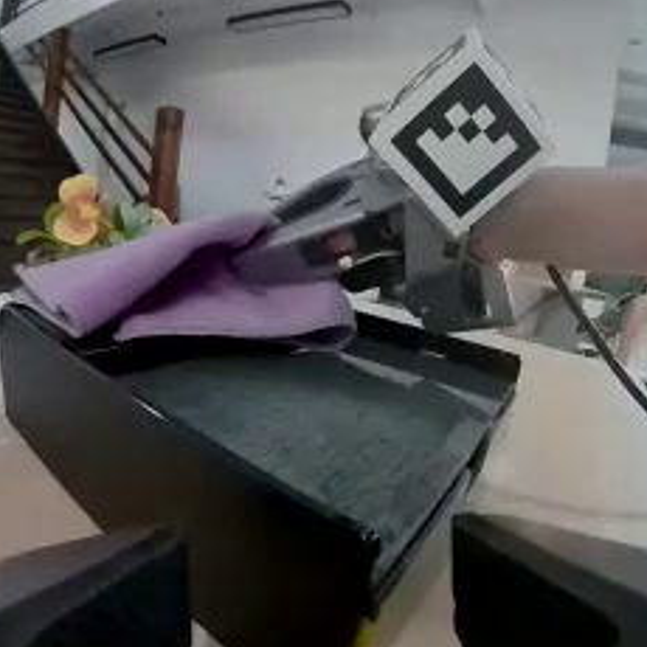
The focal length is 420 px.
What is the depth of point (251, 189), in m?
3.719
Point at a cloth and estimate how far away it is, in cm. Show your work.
Position in the image: (170, 282)
Edges: (185, 333), (190, 223)
Size in the image = sqrt((190 - 185)**2 + (333 - 223)**2) = 110 px
Actual size ~ 6.3 cm
Depth = focal length * actual size / size in the image = 420 * 6.3 / 110 = 24.1 cm
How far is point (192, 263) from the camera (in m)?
0.251
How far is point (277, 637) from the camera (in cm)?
10.6
